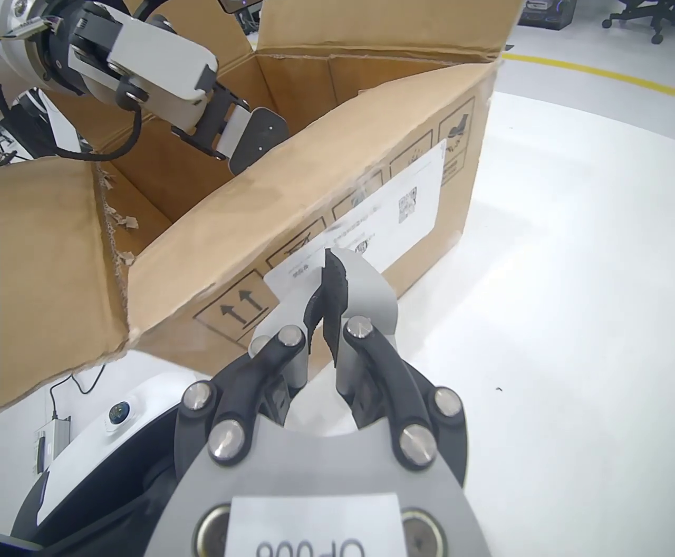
is the surface at <49, 400> more distant from the lens than the surface at <185, 361>
Answer yes or no.
Answer:
Yes.
Which lies at the greater depth: the surface at <245, 86> or the surface at <559, 362>?
Answer:
The surface at <245, 86>.
between the surface at <250, 268> and the surface at <260, 78> which is further from camera
Answer:
The surface at <260, 78>.
